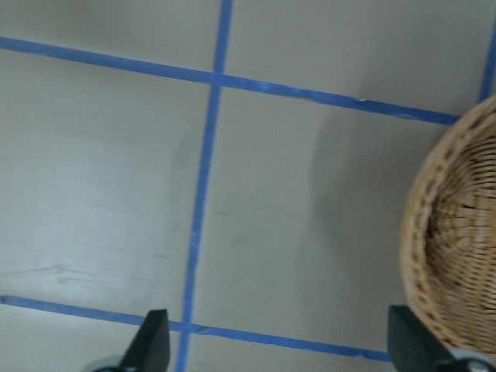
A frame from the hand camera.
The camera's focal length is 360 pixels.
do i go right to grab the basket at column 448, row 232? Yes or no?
Yes.
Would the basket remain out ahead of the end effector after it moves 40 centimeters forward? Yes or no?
No.
